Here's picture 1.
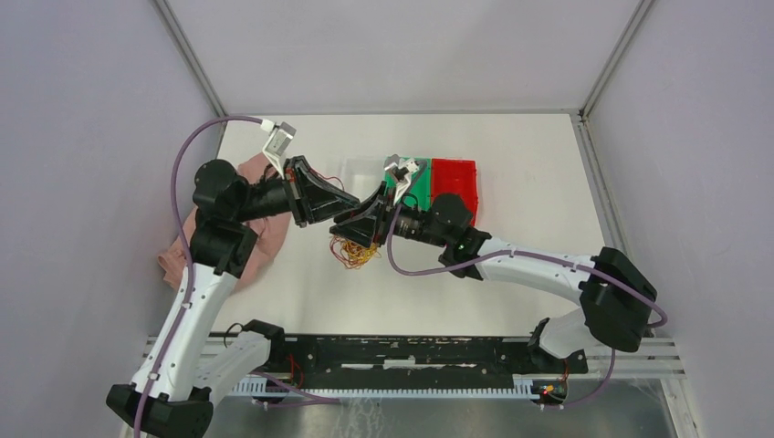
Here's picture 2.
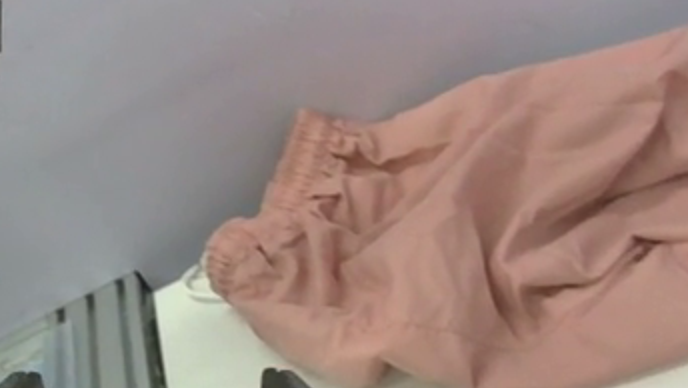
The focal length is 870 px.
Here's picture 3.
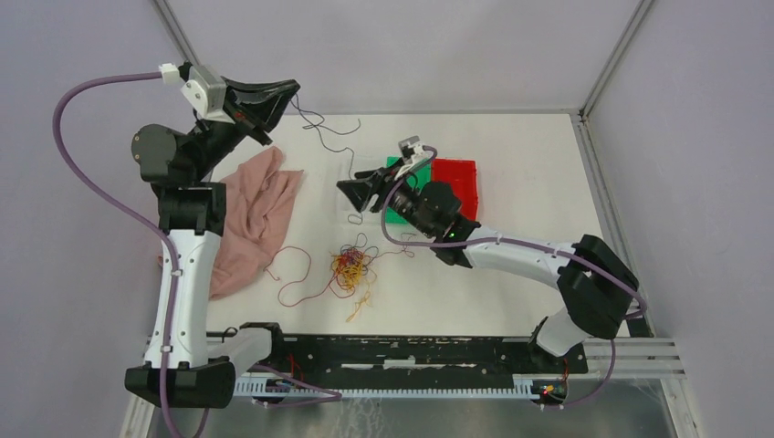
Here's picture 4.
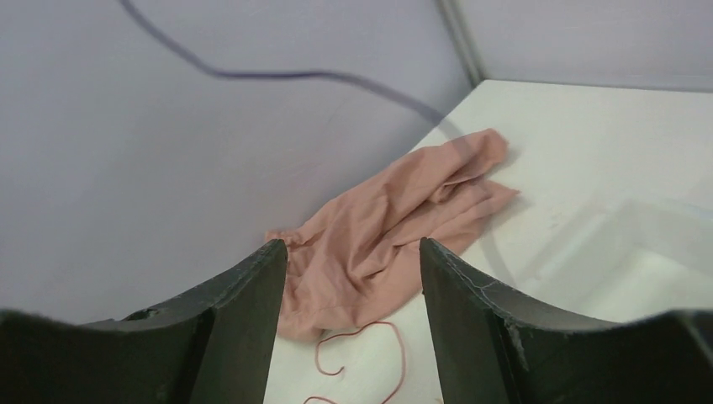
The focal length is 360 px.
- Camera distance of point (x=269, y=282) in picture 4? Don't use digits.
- twelve centimetres
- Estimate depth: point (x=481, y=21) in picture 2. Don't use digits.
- sixty-nine centimetres
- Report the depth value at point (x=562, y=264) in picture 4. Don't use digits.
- thirty-two centimetres
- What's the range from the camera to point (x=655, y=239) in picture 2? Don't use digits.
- fifty-one centimetres
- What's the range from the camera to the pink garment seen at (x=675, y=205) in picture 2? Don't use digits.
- fifty-four centimetres
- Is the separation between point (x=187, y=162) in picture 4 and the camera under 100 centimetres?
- yep
